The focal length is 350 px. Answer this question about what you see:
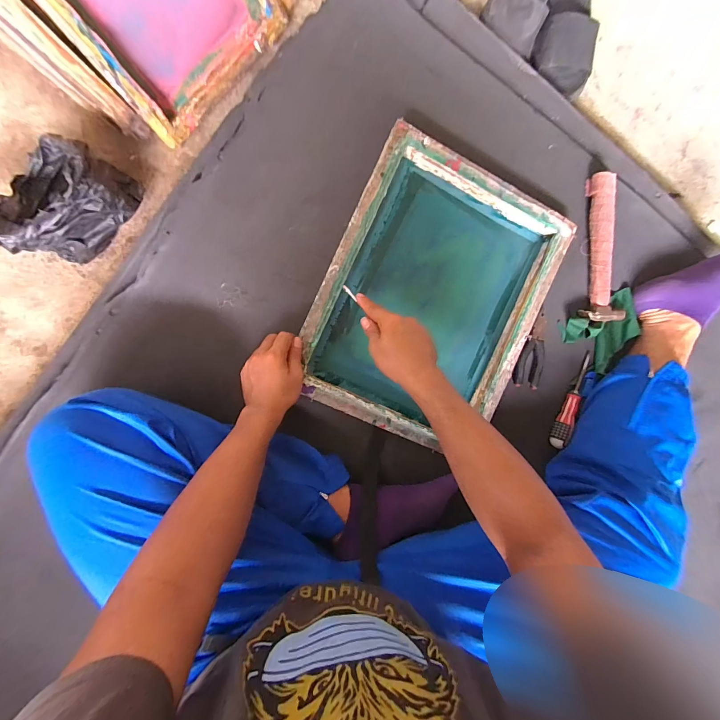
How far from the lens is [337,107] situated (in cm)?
56.8

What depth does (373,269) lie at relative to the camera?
59.5cm

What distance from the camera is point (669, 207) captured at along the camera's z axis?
0.675 m

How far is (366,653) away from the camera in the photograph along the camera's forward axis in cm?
31.3

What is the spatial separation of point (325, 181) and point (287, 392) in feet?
1.154

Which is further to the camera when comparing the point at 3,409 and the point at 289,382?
the point at 3,409

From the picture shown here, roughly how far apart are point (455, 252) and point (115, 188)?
542 mm

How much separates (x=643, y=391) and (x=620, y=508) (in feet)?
0.680

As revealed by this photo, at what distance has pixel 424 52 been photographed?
567mm

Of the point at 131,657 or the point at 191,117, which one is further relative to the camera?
the point at 191,117

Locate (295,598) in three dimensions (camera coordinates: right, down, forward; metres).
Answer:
(-0.075, 0.277, 0.403)

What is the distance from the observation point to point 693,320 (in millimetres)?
595

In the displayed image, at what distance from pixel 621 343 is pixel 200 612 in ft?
2.457

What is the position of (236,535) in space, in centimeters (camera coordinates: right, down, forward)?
(-14.0, 19.8, 39.2)

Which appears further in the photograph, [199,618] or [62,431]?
[62,431]

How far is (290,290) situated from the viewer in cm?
58.3

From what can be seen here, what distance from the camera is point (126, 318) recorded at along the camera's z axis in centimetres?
52.8

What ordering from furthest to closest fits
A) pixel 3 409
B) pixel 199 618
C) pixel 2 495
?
1. pixel 3 409
2. pixel 2 495
3. pixel 199 618

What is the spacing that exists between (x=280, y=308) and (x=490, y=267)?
1.248ft

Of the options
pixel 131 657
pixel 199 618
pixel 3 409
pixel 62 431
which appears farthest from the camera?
pixel 3 409

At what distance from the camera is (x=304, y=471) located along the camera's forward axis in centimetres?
54.5

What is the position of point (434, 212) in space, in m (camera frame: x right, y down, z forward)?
(0.128, -0.255, 0.597)

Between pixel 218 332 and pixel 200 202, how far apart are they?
19.9 centimetres
